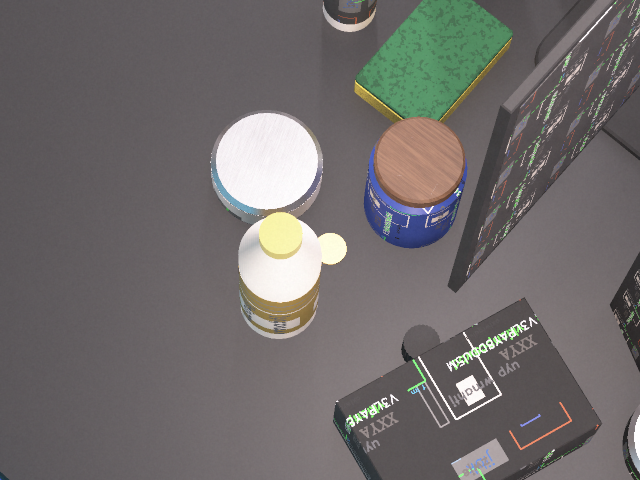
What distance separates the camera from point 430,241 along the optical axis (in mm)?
1691

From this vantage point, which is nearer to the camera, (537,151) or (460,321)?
(537,151)

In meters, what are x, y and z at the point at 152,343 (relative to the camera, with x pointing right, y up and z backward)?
(-0.126, -0.078, -1.678)

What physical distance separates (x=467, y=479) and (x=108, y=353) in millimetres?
291

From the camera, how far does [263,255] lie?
60.69 inches

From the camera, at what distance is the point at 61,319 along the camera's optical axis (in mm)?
1682

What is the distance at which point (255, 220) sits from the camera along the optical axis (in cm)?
169.0

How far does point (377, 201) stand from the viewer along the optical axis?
1.636 metres

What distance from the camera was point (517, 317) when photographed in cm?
162.0

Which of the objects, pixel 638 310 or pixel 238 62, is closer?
pixel 638 310

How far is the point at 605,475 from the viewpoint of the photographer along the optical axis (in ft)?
5.438

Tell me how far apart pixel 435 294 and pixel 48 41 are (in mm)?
363

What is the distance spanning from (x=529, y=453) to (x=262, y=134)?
318 mm

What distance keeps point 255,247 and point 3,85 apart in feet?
0.991

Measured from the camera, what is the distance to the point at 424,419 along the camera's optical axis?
5.237 ft

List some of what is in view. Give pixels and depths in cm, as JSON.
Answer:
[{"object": "can", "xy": [266, 166], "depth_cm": 168.4}, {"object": "box", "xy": [471, 407], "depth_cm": 160.0}]

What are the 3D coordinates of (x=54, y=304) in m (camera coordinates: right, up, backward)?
(-0.200, -0.049, -1.685)

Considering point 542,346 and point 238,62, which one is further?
point 238,62
